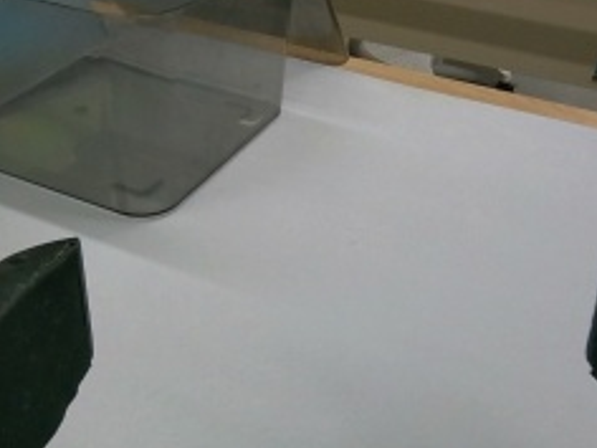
Query: Camera-to-box at (135, 137) range, in centimetres? Roughly is fine. Leave out the unit.
Result: 25
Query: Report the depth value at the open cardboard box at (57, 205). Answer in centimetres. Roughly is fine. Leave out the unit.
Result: not in the image
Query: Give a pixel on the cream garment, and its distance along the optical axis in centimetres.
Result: not found
